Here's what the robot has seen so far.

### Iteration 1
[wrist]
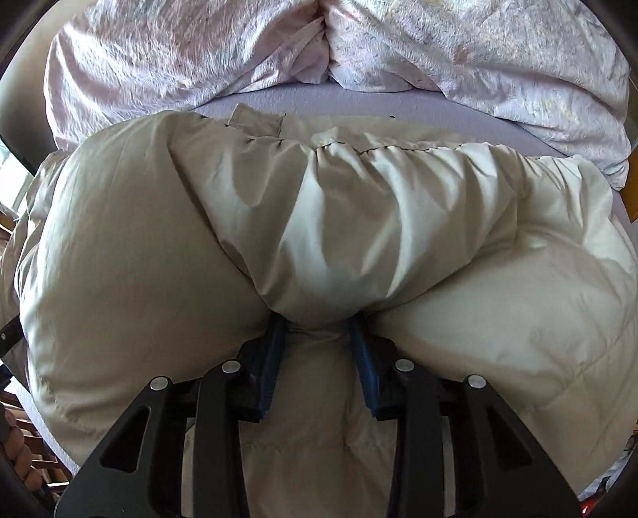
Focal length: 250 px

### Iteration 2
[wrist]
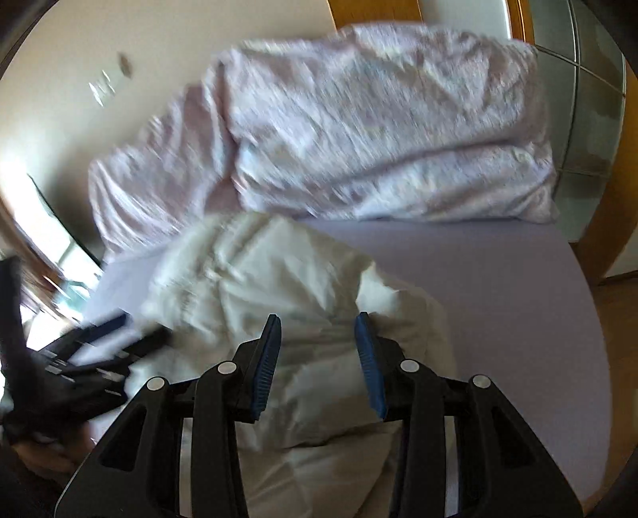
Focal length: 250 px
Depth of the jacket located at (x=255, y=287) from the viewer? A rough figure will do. 14 cm.
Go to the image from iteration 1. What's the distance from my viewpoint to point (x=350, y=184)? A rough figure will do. 9 cm.
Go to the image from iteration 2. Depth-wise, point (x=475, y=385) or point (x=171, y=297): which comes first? Point (x=475, y=385).
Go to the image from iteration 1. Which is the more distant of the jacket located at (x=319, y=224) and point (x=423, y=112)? Point (x=423, y=112).
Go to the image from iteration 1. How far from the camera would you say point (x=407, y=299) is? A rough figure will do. 10 cm.
